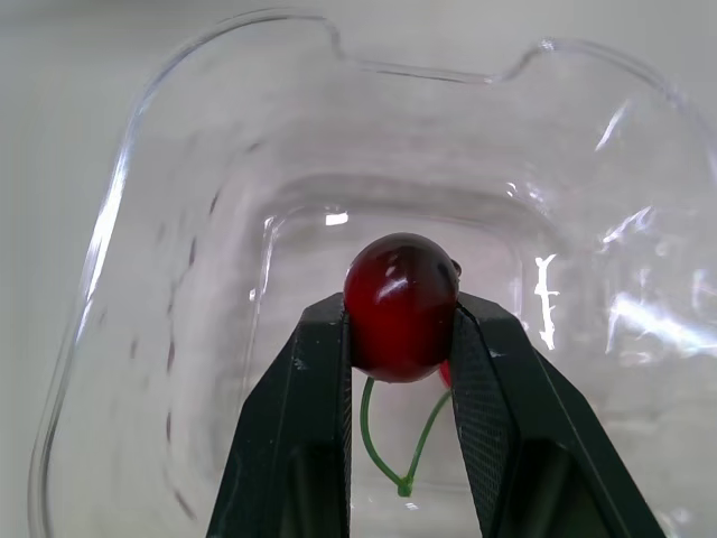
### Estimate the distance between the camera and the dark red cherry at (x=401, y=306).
Looks like 8.3 centimetres.

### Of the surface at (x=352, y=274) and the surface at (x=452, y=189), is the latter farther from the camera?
yes

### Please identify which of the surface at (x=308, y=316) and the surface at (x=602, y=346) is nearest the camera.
The surface at (x=308, y=316) is nearer the lens.

